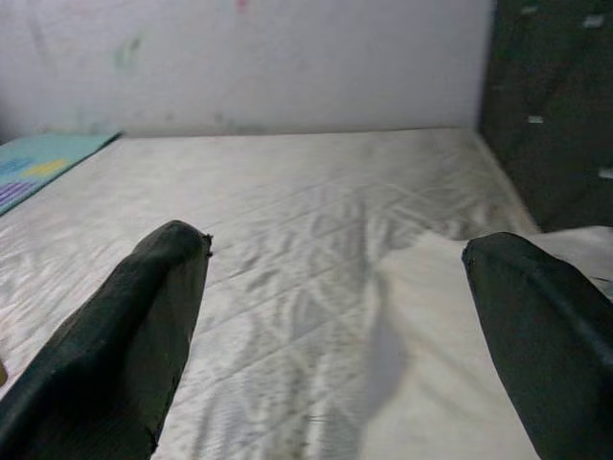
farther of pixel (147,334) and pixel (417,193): pixel (417,193)
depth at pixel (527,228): 74cm
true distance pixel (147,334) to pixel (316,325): 55cm
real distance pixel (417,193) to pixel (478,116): 42cm
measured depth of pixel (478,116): 113cm
